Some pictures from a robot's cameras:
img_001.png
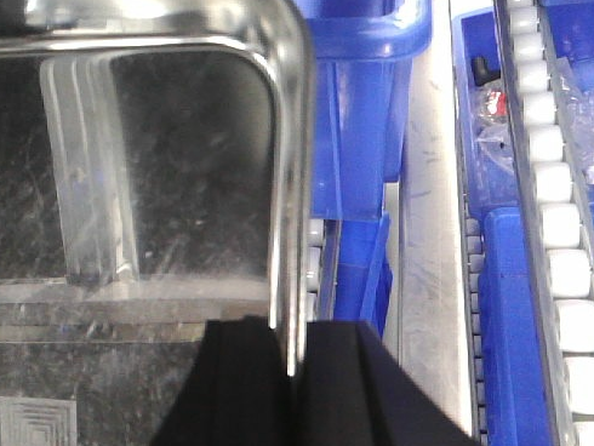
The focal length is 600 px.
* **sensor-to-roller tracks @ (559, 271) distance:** 370 millimetres
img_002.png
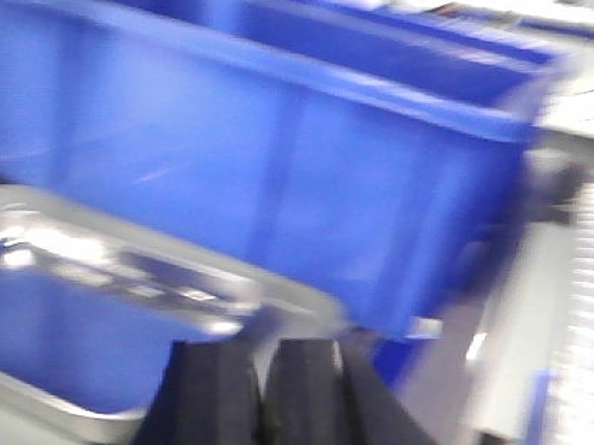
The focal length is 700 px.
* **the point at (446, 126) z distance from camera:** 428 millimetres
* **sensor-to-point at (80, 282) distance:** 485 millimetres
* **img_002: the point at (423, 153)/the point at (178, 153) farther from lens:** the point at (178, 153)
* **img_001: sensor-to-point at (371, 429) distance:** 87 millimetres
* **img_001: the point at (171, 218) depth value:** 170 millimetres
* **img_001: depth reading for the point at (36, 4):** 175 millimetres
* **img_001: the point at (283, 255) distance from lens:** 141 millimetres
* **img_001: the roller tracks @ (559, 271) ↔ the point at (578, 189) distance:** 69 millimetres
